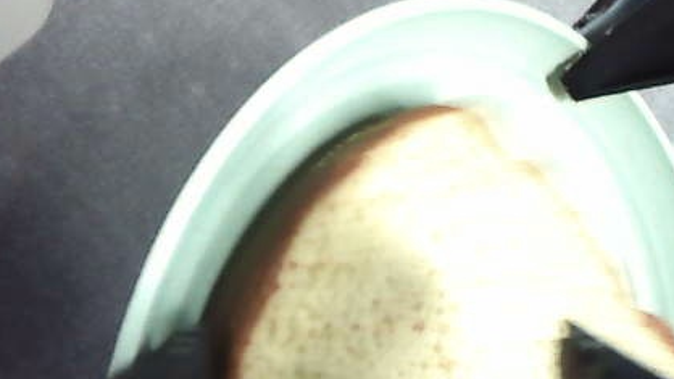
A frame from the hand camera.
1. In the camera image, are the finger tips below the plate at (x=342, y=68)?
Yes.
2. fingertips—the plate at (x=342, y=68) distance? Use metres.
About 0.054 metres from the plate at (x=342, y=68).
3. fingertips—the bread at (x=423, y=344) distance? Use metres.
About 0.011 metres from the bread at (x=423, y=344).
